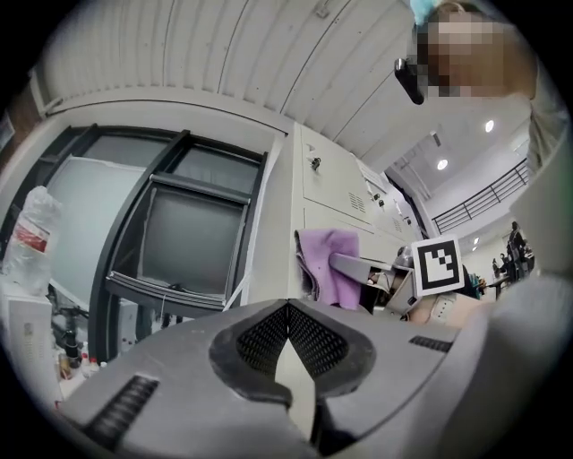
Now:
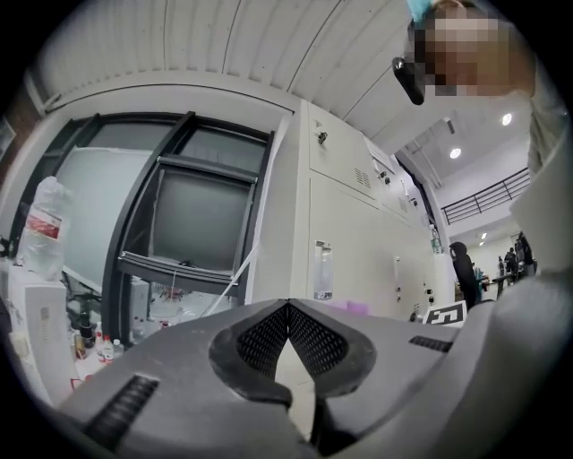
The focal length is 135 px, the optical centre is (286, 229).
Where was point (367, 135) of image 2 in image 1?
[357, 155]
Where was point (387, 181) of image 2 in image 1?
[381, 203]
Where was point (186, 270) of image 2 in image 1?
[176, 294]
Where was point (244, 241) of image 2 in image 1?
[236, 265]
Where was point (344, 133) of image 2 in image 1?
[336, 155]
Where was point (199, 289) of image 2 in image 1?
[189, 314]
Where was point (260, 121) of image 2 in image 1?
[254, 142]
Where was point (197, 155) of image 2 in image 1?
[190, 175]
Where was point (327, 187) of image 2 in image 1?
[322, 216]
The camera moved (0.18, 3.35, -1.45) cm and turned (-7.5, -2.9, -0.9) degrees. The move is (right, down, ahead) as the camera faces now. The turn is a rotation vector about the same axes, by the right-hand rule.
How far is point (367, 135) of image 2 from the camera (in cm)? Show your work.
Match in image 1: (357, 155)
Lens distortion: too large to triangulate
Depth ≈ 145.4 cm
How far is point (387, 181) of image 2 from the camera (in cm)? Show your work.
Match in image 1: (381, 203)
Lens distortion: too large to triangulate
Depth ≈ 42.6 cm
